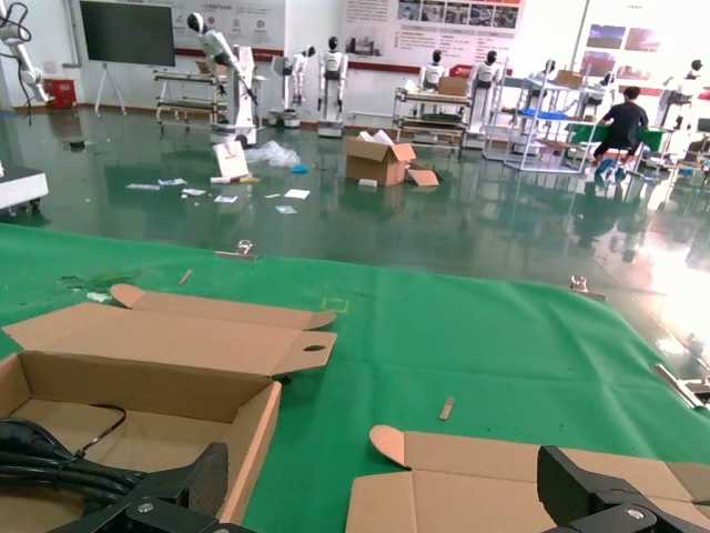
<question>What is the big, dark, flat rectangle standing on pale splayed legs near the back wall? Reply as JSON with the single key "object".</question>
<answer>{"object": "display screen"}</answer>
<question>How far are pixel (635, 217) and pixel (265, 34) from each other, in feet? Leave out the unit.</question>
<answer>16.9</answer>
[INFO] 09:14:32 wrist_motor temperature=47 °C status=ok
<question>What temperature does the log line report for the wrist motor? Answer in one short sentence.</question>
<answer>The wrist motor temperature is 47 °C.</answer>
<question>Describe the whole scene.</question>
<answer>Open cardboard boxes lie on a cloth-covered table, with black gripper parts at the bottom of the view. Beyond the table is a large room with a shiny floor, scattered litter and several white and black robots along the wall. A person in dark clothes sits with their back to the camera on the right.</answer>
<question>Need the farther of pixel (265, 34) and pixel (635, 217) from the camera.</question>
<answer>pixel (265, 34)</answer>
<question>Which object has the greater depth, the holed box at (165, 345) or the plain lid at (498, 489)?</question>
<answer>holed box</answer>
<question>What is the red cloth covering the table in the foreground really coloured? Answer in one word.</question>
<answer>Green</answer>
